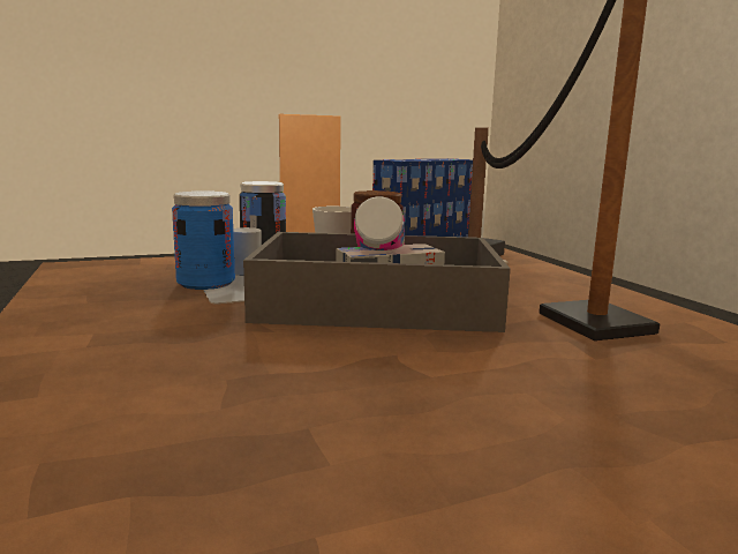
<question>How much farther into the scene does the jar at column 379, row 224 lie than the surface at column 492, row 471 in centimeters?</question>
<answer>about 32.5 centimetres</answer>
<question>Now find how far the surface at column 607, row 292 is from the surface at column 492, row 471. Report lengths in centimeters.</question>
<answer>about 37.1 centimetres</answer>
<question>distance camera the surface at column 603, row 222
Report lengths in centimeters.</question>
<answer>about 65.9 centimetres</answer>
<question>How far is the surface at column 133, row 343 from me, looking through this camera in centimeters?</question>
<answer>about 59.8 centimetres</answer>
<question>What's the distance to the surface at column 388, row 221 from the camera position in centimeters?</question>
<answer>about 70.8 centimetres</answer>
<question>Estimate how far from the lens the surface at column 603, row 269 is. Report lengths in centimeters.</question>
<answer>about 66.8 centimetres</answer>
